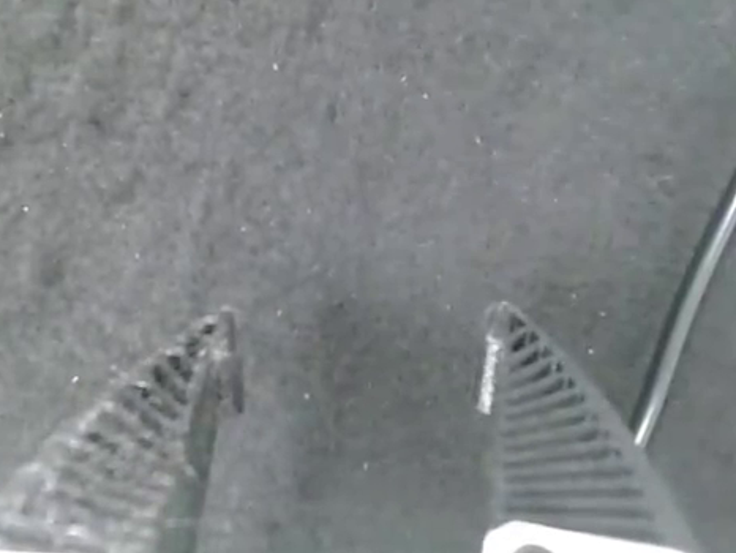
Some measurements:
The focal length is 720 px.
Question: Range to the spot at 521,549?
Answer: 8.0 centimetres

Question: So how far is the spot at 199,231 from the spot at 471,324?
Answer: 5.8 centimetres

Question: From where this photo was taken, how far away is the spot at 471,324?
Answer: 14.7 centimetres

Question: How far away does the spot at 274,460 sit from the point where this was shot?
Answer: 14.3 centimetres

